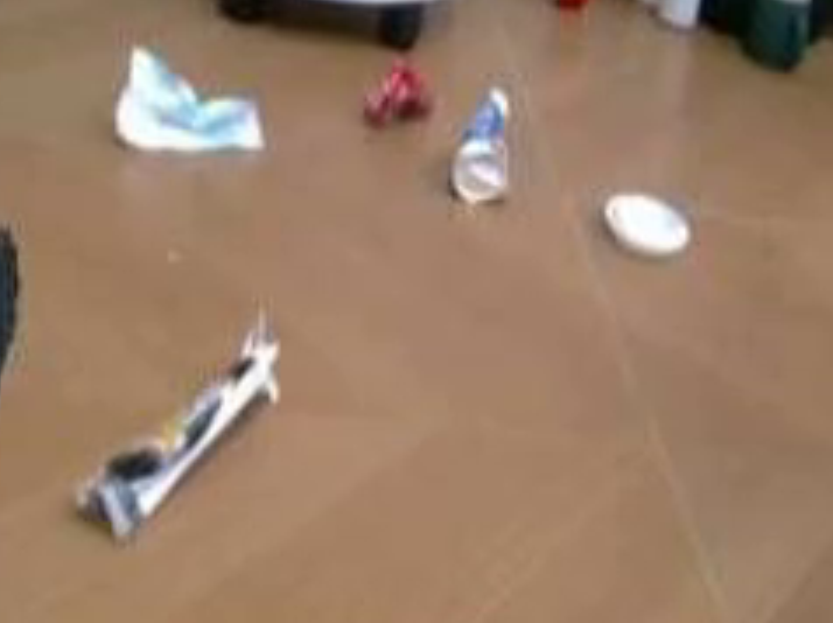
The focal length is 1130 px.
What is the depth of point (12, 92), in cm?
134.5
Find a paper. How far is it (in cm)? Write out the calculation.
Pixel: (162, 117)
Opposite edges: (121, 97), (257, 110)
Span in pixels = sqrt((257 - 121)**2 + (110 - 97)**2) = 137 px
True span ~ 15.5 cm
Depth = focal length * true span / span in pixels = 1130 * 15.5 / 137 = 127.8 cm
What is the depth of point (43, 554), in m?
0.784
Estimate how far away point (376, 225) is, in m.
1.214
